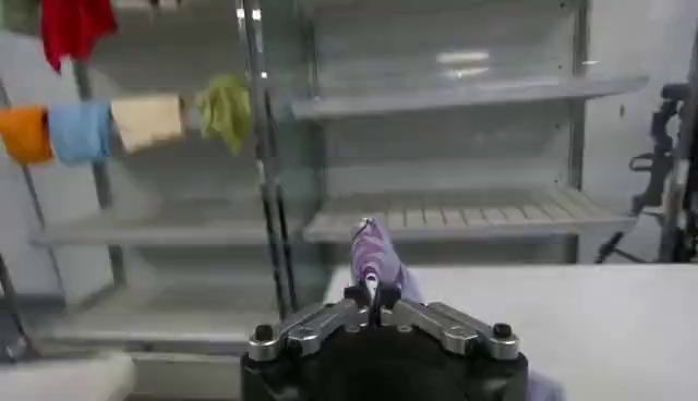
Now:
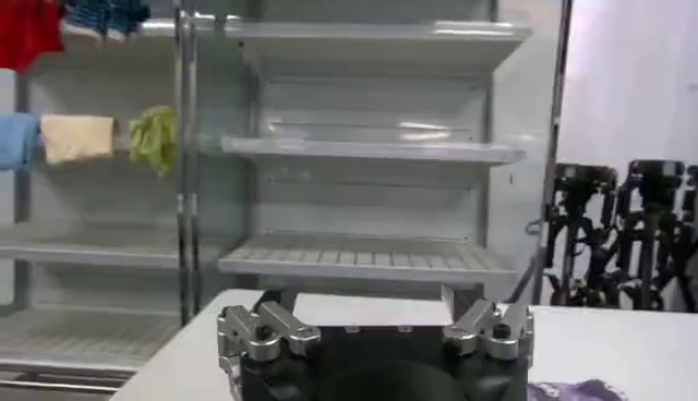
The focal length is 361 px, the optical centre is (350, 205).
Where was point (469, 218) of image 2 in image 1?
[560, 159]
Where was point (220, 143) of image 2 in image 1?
[291, 110]
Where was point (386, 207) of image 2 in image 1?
[465, 157]
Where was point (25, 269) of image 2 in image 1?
[119, 253]
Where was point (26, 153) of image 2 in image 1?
[104, 142]
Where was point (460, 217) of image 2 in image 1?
[550, 159]
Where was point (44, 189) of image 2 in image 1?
[120, 173]
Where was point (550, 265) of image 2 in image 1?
[664, 204]
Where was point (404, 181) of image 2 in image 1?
[483, 126]
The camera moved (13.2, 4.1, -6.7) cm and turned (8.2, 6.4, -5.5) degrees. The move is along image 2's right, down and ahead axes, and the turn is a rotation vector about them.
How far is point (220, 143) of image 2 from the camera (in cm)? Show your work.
In image 1: (291, 110)
Lens distortion: small
Without the rotation = (291, 110) rotated by (-8.2, -6.4, 5.5) degrees = (258, 155)
Disparity in x = 258 - 220 = 38 px
Pixels from centre = 258 - 350 = -92 px
Depth = (focal length * move right - pixels from centre * move ahead) / disparity = (361 * 13.2 - (-92) * (-6.7)) / 38 = (4765.2 - 616.4) / 38 = 4148.8 / 38 = 109.2 cm
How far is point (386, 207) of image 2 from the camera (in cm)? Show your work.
In image 1: (465, 157)
Lens distortion: small
Without the rotation = (465, 157) rotated by (-8.2, -6.4, 5.5) degrees = (423, 218)
Disparity in x = 423 - 386 = 37 px
Pixels from centre = 423 - 350 = 73 px
Depth = (focal length * move right - pixels from centre * move ahead) / disparity = (361 * 13.2 - 73 * (-6.7)) / 37 = (4765.2 - (-489.1)) / 37 = 5254.3 / 37 = 142.0 cm
